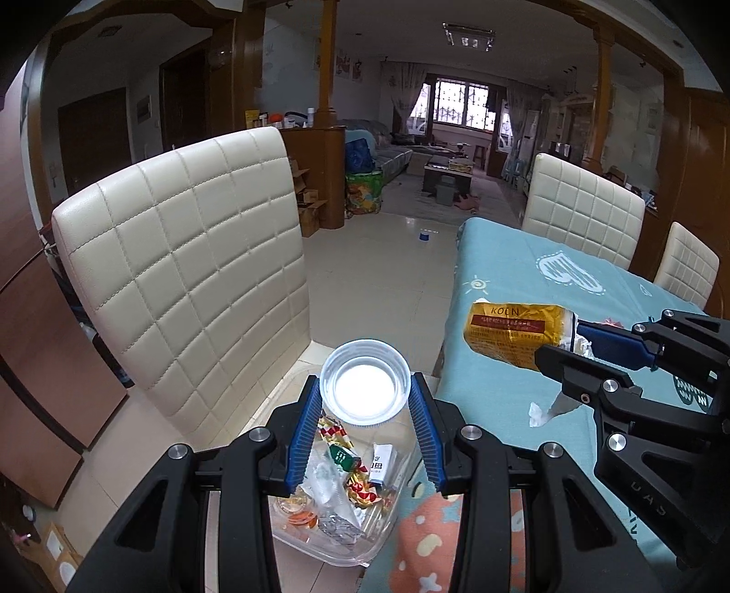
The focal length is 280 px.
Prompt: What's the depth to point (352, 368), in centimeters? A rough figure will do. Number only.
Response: 13

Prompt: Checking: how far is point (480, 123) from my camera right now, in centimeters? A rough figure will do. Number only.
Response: 434

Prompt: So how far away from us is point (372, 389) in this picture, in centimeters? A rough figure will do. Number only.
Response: 12

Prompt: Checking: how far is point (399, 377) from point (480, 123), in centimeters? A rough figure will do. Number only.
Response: 608

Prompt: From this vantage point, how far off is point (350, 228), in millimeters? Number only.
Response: 2271

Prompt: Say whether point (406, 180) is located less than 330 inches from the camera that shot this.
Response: yes

